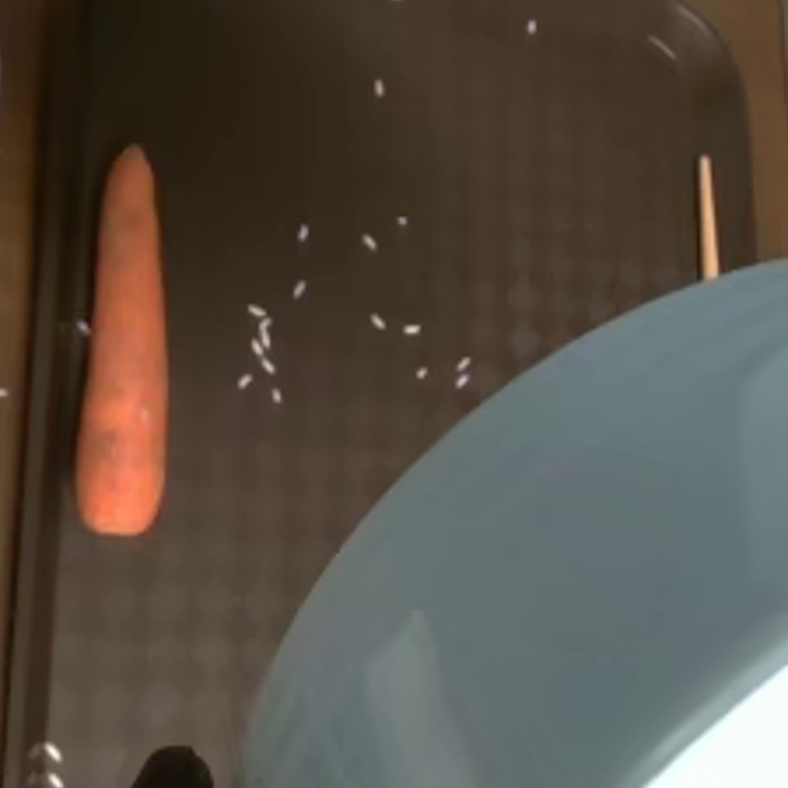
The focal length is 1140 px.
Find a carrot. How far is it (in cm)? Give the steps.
Pixel: (124, 415)
Edges: (122, 152), (122, 534)
Size in pixels = 534 − 152 = 382 px
Real size ≈ 13.5 cm
Depth = focal length × real size / size in pixels = 1140 × 13.5 / 382 = 40.3 cm
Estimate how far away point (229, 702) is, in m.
0.39
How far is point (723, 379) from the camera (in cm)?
7.3
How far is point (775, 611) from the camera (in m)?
0.06
